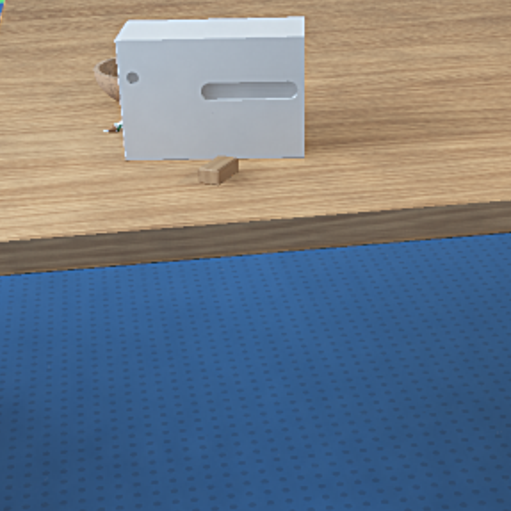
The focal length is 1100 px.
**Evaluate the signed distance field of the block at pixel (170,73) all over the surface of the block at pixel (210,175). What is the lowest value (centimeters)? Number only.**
2.6

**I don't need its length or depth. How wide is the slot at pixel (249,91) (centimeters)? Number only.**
1.5

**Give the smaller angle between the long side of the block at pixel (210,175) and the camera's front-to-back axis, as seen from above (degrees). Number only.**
27

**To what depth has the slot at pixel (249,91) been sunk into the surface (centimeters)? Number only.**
0.4

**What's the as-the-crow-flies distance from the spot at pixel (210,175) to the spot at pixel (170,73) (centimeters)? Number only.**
9.7

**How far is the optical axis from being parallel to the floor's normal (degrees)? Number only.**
66

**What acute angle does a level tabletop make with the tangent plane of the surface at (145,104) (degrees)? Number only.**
90

